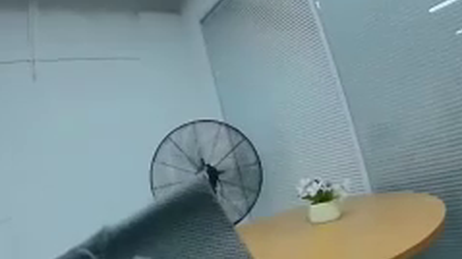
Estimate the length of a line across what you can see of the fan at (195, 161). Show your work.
Physical size ≈ 77.9 cm
Endpoints: (156, 148), (262, 185)
Apparent size = sqrt((262 - 156)^2 + (185 - 148)^2) = 112 px
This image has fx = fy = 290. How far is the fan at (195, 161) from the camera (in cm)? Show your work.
Distance from the camera = focal length * physical size / apparent size = 290 * 77.9 / 112 = 201.7 cm
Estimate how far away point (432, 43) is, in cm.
114.0
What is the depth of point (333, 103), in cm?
158.1
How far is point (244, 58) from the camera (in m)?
2.10
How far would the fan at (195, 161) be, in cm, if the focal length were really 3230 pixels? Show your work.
Distance from the camera = focal length * physical size / apparent size = 3230 * 77.9 / 112 = 2246.6 cm
